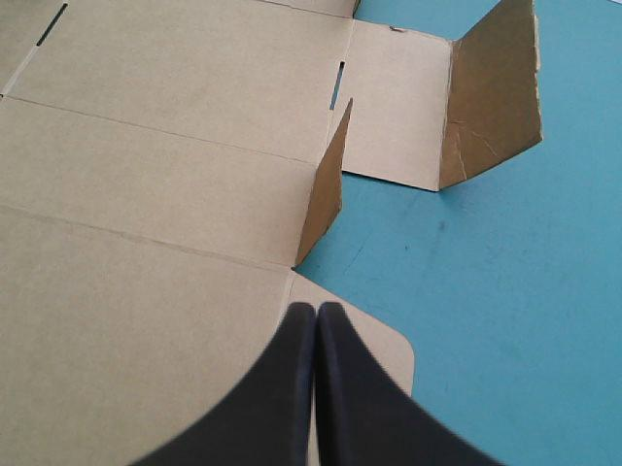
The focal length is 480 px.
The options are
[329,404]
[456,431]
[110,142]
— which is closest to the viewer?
[329,404]

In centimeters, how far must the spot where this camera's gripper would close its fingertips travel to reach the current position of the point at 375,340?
23.3

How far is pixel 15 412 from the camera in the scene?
1.000 ft

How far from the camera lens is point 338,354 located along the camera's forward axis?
9.2cm

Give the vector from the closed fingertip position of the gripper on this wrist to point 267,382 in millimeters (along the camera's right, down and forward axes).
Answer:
(-8, -3, -41)

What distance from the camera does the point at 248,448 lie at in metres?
0.062

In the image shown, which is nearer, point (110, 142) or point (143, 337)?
point (143, 337)

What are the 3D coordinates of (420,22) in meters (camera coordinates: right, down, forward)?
(0.113, -0.192, 0.494)

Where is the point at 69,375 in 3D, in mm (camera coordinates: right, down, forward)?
(-157, 108, 317)

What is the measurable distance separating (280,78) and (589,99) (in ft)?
0.969

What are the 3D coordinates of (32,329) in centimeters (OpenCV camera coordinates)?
(-18.8, 8.1, 32.8)

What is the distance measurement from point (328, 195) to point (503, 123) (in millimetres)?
149

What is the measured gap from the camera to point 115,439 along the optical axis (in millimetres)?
302

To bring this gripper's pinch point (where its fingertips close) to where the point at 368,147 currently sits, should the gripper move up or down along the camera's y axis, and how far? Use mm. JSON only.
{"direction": "up", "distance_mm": 87}

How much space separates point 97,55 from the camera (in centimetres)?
44.1

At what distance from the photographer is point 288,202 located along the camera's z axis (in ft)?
1.268

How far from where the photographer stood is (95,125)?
1.332ft

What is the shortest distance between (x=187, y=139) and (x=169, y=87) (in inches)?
2.31

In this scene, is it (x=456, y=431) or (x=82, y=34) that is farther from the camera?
(x=82, y=34)

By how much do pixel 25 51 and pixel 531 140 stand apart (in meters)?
0.431

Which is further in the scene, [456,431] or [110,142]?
[110,142]

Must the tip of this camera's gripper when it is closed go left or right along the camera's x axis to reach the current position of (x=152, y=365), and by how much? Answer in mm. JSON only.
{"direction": "left", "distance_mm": 107}

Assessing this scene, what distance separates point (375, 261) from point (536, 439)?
6.24 inches

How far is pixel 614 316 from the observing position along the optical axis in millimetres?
366

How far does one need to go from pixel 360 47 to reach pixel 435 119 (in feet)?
0.351

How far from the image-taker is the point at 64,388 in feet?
1.027

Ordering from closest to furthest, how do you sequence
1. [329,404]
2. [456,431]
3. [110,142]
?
[329,404]
[456,431]
[110,142]
